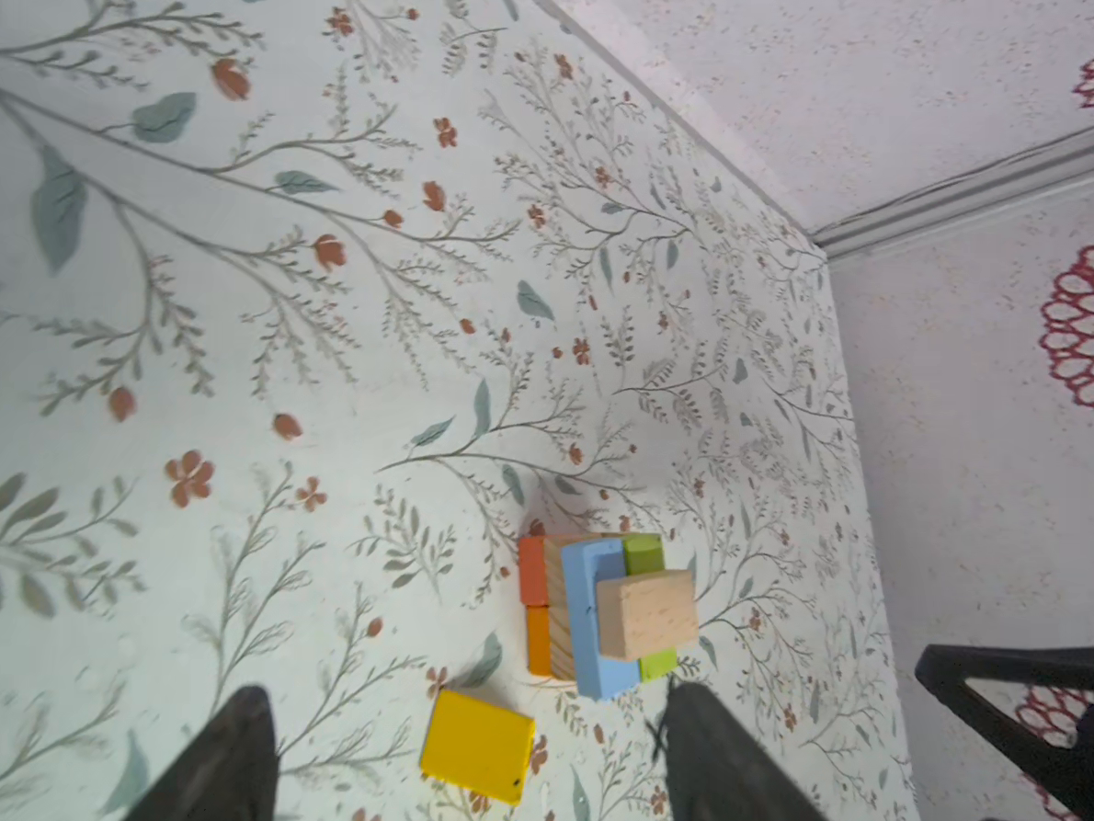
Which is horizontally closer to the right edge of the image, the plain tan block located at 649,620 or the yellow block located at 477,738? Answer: The plain tan block
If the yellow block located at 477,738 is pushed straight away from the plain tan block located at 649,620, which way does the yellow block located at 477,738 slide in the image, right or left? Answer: Left
